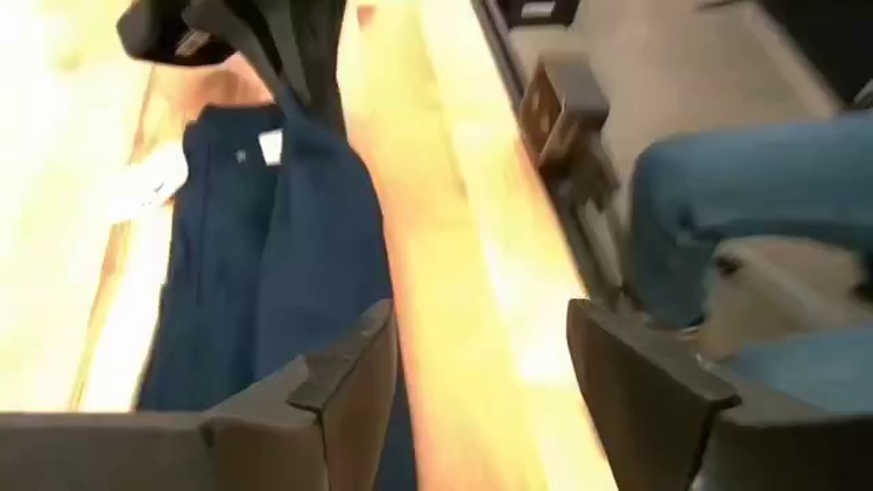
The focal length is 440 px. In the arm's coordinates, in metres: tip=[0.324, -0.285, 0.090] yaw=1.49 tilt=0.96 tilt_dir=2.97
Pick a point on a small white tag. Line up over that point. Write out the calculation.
Small white tag: at (270, 138)
Where the gripper would land: (438, 423)
Gap right in the picture ≈ -0.103 m
Gap up in the picture ≈ 0.160 m
Picture right, in the arm's axes = (cos(yaw), sin(yaw)) = (cos(1.49), sin(1.49)) = (0.081, 0.997)
Picture up, in the arm's axes = (-sin(yaw), cos(yaw)) = (-0.997, 0.081)
Move = gap right * picture right + gap up * picture up = -0.103 * (0.081, 0.997) + 0.160 * (-0.997, 0.081) = (-0.168, -0.090) m
Goal = tip + move = (0.324, -0.285) + (-0.168, -0.090) = (0.156, -0.375) m
Length of the move = sqrt((-0.168)^2 + (-0.090)^2) = 0.191 m
Already lined up (within 0.02 m)? 0.191 >= 0.02, so no
